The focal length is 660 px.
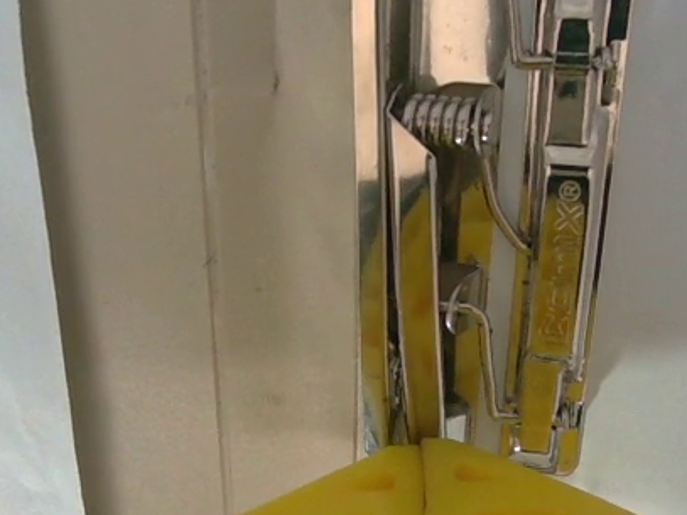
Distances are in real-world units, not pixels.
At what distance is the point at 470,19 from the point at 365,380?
0.154ft

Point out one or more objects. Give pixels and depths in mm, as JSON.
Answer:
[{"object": "tan cardboard folder", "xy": [129, 243], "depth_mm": 92}]

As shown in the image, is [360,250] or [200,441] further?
[200,441]

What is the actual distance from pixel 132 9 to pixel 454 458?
0.225ft

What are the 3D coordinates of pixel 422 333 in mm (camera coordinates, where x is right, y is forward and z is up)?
(10, 81, -9)

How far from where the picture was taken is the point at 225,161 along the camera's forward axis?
0.085 meters

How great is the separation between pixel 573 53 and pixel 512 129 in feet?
0.035

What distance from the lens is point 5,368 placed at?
0.336 feet

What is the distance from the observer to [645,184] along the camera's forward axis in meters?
0.077

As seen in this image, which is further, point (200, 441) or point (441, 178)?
point (200, 441)

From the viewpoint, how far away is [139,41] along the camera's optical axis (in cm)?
8.2

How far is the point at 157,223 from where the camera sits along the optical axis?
0.090 metres

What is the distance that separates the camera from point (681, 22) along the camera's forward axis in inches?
2.74

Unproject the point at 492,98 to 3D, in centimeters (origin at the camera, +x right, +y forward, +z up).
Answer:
(1.7, 7.3, 1.8)

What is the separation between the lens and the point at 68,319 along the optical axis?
3.83 inches

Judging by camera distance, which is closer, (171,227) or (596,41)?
(596,41)

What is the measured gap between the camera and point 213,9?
0.259 feet

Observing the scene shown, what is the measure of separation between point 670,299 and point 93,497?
0.298 feet
